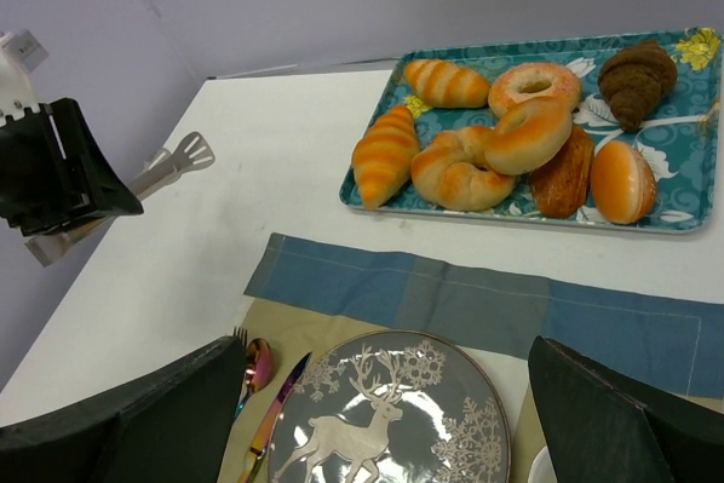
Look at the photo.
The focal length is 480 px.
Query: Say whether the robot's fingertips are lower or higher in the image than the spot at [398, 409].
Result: higher
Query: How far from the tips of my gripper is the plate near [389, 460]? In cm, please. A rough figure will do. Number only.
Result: 28
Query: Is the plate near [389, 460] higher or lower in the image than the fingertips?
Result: lower
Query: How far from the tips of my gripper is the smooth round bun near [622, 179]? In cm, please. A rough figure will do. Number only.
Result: 35
